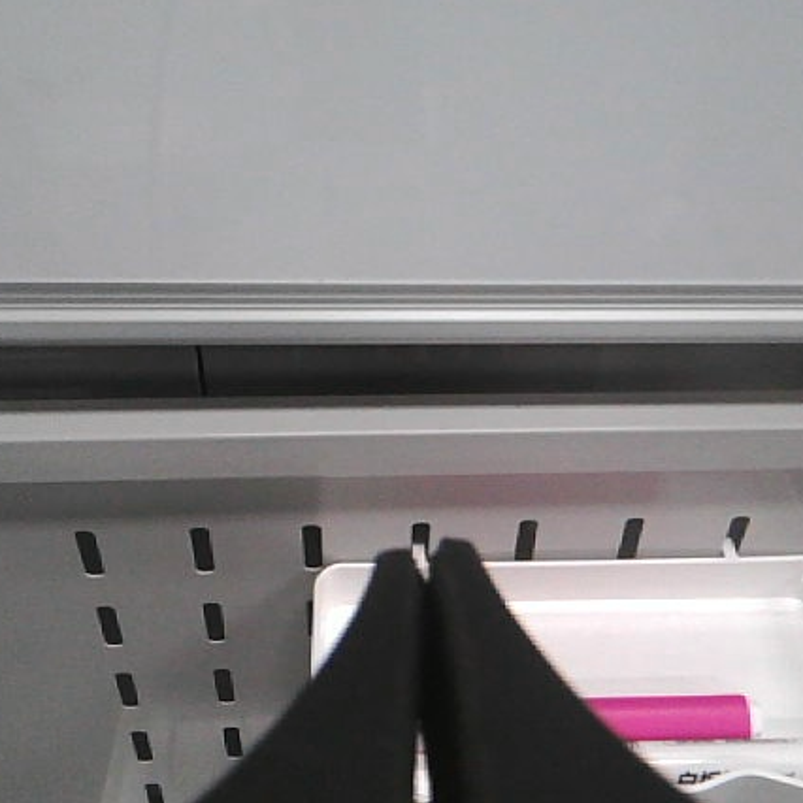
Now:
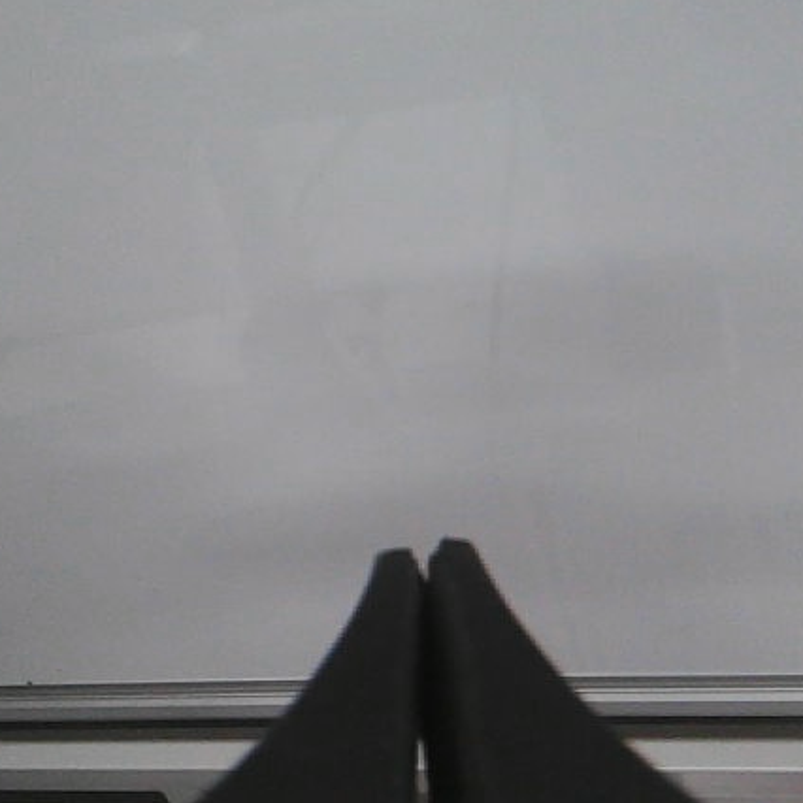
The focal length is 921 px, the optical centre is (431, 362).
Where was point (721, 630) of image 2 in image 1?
[359, 209]
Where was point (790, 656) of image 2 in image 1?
[438, 257]
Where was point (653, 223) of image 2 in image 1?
out of view
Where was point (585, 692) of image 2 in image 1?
[187, 305]
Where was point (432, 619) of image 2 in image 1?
on the gripper
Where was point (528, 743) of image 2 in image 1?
on the gripper
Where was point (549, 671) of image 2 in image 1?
on the gripper
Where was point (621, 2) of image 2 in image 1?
out of view
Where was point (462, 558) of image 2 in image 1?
on the gripper
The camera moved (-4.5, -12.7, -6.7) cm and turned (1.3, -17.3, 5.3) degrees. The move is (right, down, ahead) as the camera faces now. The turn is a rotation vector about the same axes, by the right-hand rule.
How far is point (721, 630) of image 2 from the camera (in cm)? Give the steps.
Same point in image 1: (359, 209)
Lens distortion: small
Corrected for the turn = (359, 209) rotated by (-1.3, 17.3, -5.3) degrees = (627, 222)
Disparity in y = 222 - 630 = -408 px
Pixels from centre = 222 - 362 = -140 px
Depth = (focal length × move down - pixels from centre × move ahead) / disparity = (921 × (-12.7) - (-140) × (-6.7)) / (-408) = (-11696.7 - 938) / (-408) = -12634.7 / (-408) = 31.0 cm
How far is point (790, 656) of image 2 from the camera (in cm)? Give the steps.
Same point in image 1: (438, 257)
Lens distortion: small
Corrected for the turn = (438, 257) rotated by (-1.3, 17.3, -5.3) degrees = (715, 260)
Disparity in y = 260 - 656 = -396 px
Pixels from centre = 260 - 362 = -102 px
Depth = (focal length × move down - pixels from centre × move ahead) / disparity = (921 × (-12.7) - (-102) × (-6.7)) / (-396) = (-11696.7 - 683.4) / (-396) = -12380.1 / (-396) = 31.3 cm
